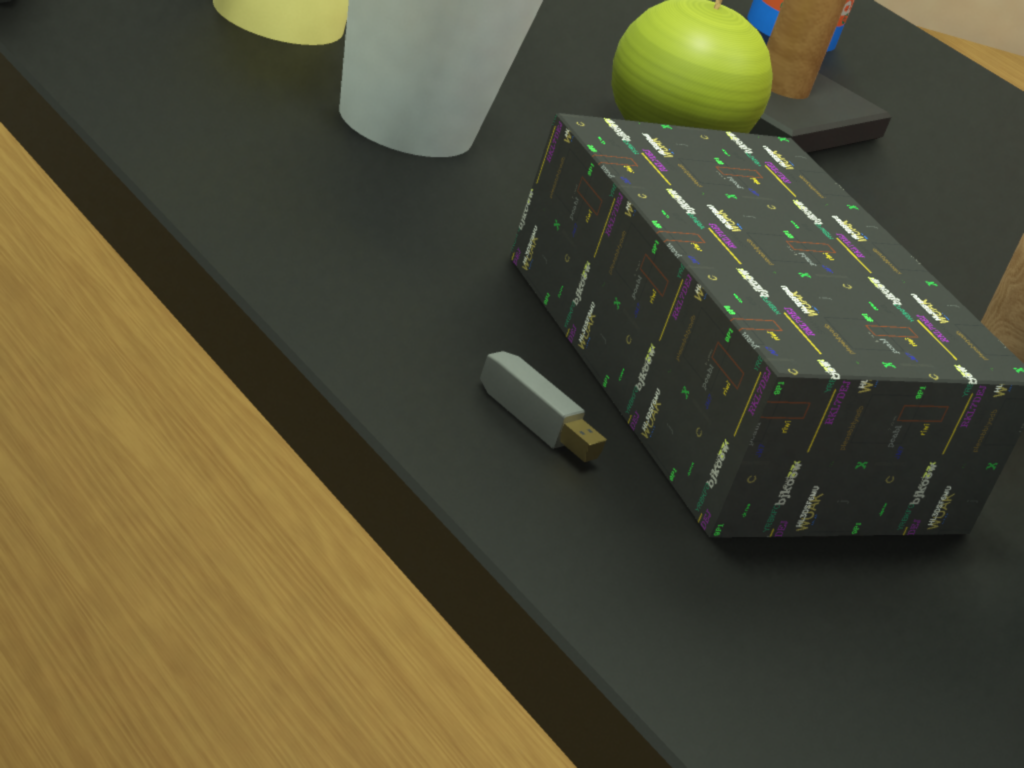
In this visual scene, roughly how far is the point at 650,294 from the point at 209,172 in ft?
0.599

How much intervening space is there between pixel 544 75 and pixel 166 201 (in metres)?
0.266

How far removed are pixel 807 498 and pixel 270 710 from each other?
3.517 feet

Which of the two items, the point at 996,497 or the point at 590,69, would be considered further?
the point at 590,69

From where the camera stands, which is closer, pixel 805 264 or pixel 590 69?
pixel 805 264

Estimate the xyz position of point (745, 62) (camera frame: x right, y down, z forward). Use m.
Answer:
(0.100, -0.138, 0.783)

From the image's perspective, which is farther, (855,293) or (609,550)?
(855,293)

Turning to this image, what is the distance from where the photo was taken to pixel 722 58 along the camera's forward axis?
2.552 feet

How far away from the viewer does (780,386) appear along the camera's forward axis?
20.87 inches

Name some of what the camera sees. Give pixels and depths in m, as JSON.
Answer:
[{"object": "box", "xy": [766, 334], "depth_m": 0.547}]

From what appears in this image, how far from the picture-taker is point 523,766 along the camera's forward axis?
1.594 m

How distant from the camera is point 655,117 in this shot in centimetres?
78.9

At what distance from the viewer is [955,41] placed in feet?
12.956

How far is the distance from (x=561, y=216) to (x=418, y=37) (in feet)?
0.355

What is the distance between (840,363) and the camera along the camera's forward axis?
545 mm

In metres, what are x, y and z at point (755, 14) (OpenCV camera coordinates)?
(0.136, -0.206, 1.014)

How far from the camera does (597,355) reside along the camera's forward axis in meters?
0.620

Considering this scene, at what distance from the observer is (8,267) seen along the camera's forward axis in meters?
2.051
